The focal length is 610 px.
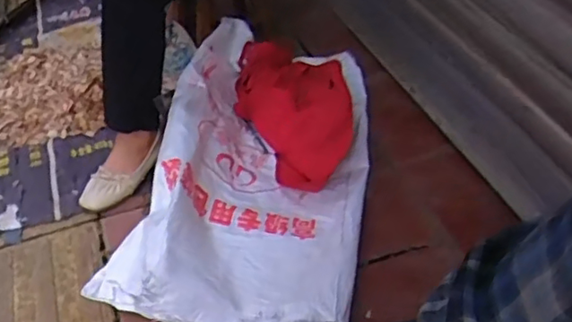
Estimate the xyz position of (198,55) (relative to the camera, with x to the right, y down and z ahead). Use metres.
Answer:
(-0.200, -0.241, 1.393)

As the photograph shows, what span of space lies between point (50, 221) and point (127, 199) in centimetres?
16.0

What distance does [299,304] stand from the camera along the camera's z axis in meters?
1.008

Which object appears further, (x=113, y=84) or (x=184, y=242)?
(x=113, y=84)

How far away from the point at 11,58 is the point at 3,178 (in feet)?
1.650

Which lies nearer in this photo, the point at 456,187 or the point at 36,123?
the point at 456,187

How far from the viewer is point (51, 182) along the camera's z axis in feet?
4.257

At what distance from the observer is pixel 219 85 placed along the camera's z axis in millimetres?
1426

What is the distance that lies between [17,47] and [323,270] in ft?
3.822

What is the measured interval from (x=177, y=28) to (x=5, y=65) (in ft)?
1.613

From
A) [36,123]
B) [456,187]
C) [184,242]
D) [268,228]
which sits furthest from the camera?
[36,123]

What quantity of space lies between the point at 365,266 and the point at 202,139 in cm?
41.4

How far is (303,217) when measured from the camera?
47.69 inches

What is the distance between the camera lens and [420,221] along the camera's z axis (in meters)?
1.253

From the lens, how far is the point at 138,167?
128.6 centimetres

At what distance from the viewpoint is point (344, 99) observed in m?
1.333

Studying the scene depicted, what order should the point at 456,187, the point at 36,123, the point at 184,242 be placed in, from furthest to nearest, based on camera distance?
the point at 36,123
the point at 456,187
the point at 184,242

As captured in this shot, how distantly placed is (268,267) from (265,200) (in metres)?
0.172

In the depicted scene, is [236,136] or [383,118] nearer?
[236,136]

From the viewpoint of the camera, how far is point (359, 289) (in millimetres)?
1091

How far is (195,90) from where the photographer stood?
133.4 centimetres

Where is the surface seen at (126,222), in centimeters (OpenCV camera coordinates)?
(-31.9, 12.4, 121.1)

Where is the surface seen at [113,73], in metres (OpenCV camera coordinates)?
(-0.358, -0.182, 1.260)
